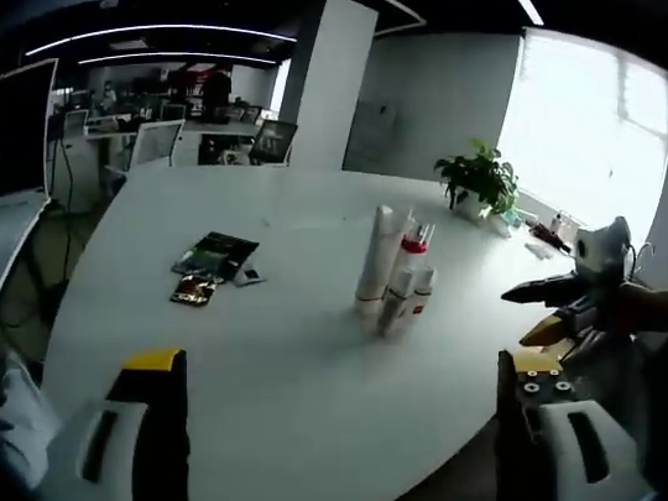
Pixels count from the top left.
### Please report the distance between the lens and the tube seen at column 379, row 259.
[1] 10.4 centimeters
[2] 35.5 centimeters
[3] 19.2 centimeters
2

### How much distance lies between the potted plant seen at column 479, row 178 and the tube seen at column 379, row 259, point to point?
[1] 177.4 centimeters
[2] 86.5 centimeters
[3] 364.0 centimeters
2

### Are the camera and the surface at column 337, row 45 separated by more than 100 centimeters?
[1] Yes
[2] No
1

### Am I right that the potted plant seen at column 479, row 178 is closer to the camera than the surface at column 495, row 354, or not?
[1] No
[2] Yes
1

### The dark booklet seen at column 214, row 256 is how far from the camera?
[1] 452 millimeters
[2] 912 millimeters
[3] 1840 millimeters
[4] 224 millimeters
1

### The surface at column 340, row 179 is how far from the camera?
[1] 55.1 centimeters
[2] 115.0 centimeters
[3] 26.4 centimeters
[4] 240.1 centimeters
2

